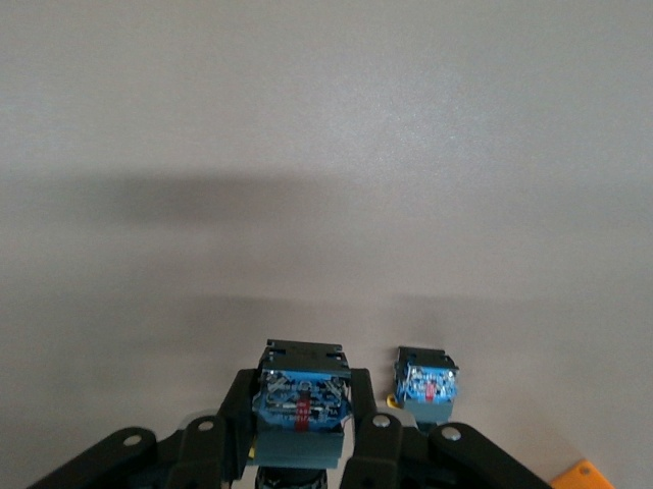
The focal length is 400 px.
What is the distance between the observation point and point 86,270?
0.800 feet

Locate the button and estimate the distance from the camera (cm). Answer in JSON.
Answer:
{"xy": [299, 402], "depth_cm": 14.3}

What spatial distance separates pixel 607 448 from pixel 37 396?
1.334ft

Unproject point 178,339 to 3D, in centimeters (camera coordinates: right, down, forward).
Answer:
(-9.8, 6.1, 25.7)

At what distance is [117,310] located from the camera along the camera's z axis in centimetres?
25.0

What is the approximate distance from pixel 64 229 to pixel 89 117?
69 mm

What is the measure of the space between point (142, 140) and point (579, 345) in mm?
317

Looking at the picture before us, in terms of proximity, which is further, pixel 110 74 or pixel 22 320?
pixel 22 320

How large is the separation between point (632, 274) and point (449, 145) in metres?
0.156

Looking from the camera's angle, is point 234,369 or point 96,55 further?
point 234,369

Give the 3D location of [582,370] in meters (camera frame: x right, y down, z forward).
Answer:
(0.180, 0.088, 0.278)

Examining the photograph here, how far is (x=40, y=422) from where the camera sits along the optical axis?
0.263 meters

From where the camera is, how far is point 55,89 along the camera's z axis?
22.2 cm

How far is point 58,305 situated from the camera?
0.812 feet

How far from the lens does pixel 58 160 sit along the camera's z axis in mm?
230

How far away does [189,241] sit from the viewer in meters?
0.244

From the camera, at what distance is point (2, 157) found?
227mm

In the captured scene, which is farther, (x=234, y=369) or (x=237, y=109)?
(x=234, y=369)
